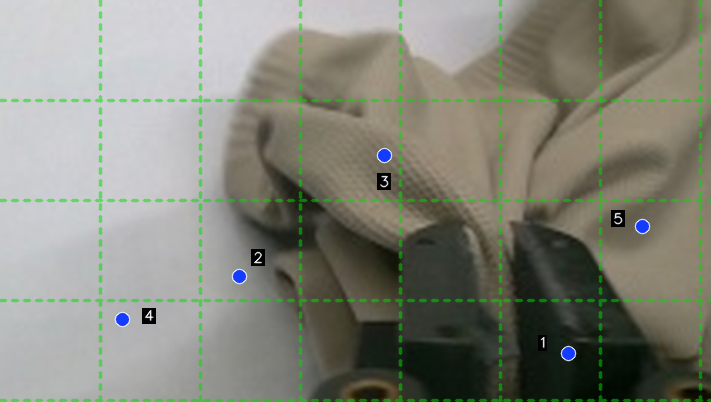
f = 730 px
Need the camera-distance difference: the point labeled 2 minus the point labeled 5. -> The point labeled 2 is 35 mm farther back.
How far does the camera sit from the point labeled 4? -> It's roughly 178 mm from the lens.
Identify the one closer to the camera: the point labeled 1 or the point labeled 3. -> The point labeled 1 is in front.
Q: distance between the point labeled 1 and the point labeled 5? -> ~94 mm
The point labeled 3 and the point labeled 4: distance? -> My estimate is 78 mm.
